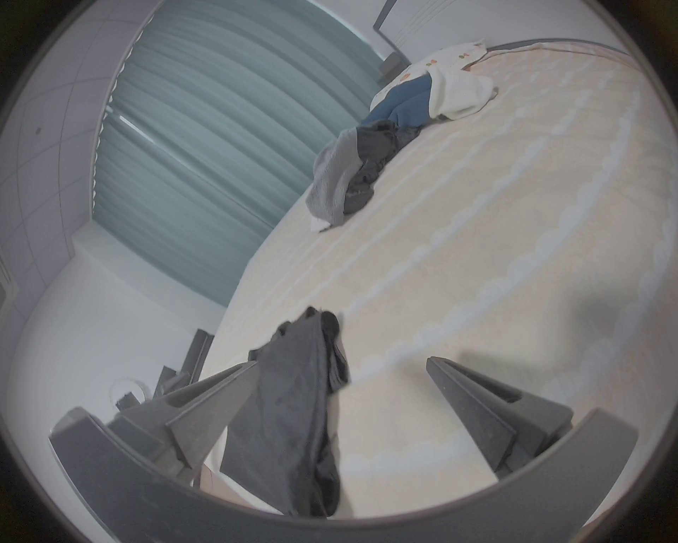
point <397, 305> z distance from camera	16.5 centimeters
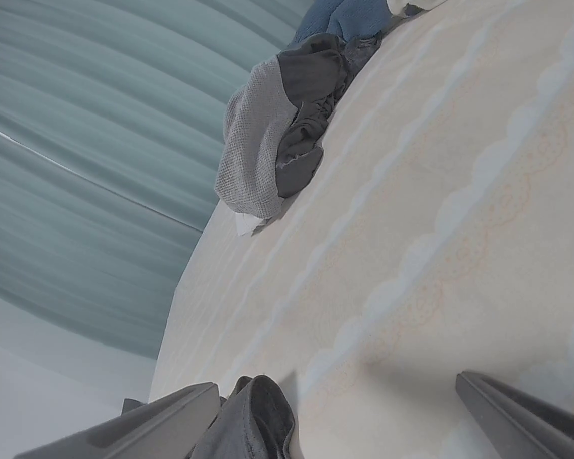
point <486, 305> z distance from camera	7.4 centimeters
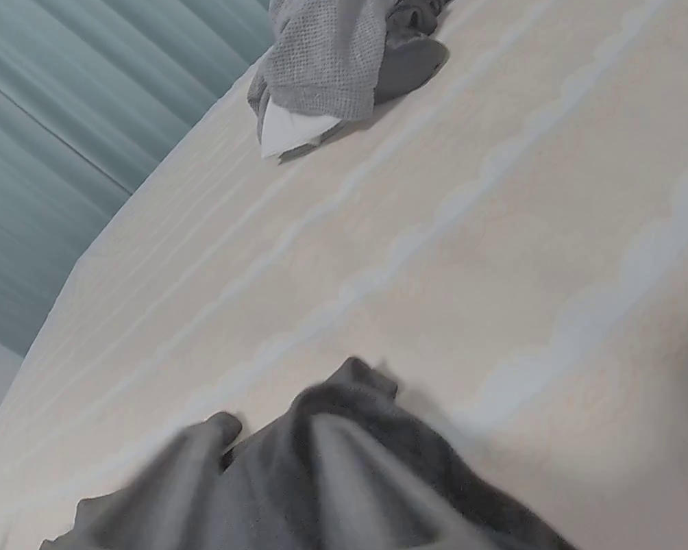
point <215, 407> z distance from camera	17.9 centimeters
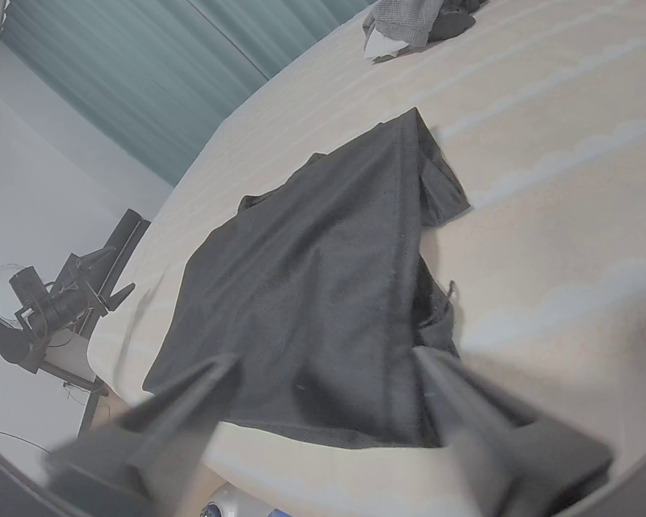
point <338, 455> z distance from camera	11.7 centimeters
